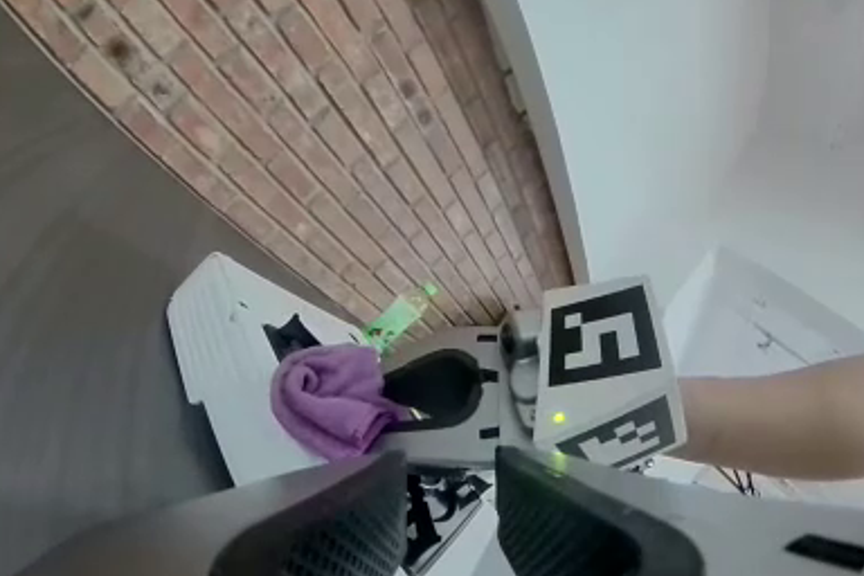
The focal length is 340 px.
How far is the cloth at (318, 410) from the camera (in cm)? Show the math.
Actual size ≈ 7.1 cm
Edges: (285, 434), (381, 366)
Size in the image = √((381 - 285)² + (434 - 366)²) = 118 px
Distance from the camera = focal length · actual size / size in the image = 340 · 7.1 / 118 = 20.5 cm
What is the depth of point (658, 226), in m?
1.315
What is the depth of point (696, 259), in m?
1.332
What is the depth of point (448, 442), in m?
0.179
